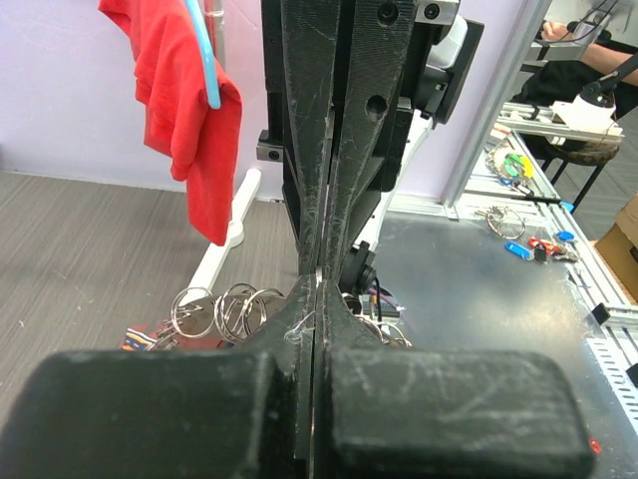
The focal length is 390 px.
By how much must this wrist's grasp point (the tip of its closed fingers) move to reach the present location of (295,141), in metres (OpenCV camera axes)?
(-0.007, -0.057, 0.007)

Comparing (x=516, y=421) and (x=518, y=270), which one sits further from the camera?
(x=518, y=270)

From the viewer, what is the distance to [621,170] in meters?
2.603

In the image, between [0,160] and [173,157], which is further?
[0,160]

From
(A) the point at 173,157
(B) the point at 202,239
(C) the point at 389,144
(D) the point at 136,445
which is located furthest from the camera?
(B) the point at 202,239

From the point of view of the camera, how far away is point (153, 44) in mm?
423

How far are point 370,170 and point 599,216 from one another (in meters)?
2.530

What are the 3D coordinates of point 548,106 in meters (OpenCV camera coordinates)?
(0.805, -0.472, 1.355)

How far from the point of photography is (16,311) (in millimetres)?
554

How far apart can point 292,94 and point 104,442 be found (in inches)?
5.64

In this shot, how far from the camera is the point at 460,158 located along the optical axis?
2.554 feet

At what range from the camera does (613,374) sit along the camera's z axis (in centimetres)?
59.1

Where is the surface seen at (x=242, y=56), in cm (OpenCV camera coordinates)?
(-12.9, -31.1, 65.3)

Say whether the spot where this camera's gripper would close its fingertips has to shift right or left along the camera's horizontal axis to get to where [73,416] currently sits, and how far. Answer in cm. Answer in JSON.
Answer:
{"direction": "left", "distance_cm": 1.7}

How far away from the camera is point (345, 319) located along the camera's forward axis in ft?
0.329

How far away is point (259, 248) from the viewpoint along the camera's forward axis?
2.298ft

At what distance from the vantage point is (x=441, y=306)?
0.651 metres

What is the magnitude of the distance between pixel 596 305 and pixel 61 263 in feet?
2.970

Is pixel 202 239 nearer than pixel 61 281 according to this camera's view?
No

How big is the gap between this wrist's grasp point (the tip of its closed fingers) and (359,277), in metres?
0.373

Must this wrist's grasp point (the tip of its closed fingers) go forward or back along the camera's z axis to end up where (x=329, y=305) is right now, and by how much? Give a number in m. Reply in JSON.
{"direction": "back", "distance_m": 0.037}

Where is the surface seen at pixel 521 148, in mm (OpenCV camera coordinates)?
(558, -256, 1068)

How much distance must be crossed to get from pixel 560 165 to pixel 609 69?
625 mm

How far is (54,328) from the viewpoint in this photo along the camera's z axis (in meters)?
0.542

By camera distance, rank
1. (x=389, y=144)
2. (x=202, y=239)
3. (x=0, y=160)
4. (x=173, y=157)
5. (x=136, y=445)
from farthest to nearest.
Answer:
(x=0, y=160) → (x=202, y=239) → (x=173, y=157) → (x=389, y=144) → (x=136, y=445)

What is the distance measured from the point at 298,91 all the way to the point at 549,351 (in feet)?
2.078

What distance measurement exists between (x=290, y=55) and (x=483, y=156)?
0.992 metres
